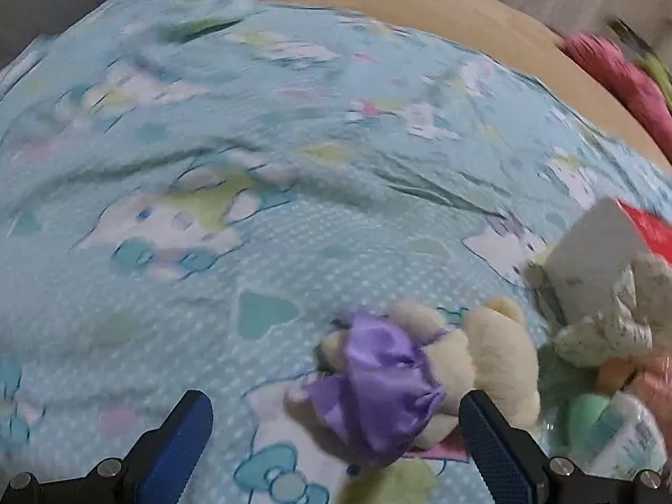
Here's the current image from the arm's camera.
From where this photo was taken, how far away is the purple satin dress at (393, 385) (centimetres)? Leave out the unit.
12.9

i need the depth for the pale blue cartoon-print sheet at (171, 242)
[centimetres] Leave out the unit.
16.7

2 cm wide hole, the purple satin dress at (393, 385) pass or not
No

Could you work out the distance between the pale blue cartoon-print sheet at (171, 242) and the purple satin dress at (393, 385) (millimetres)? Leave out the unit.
131

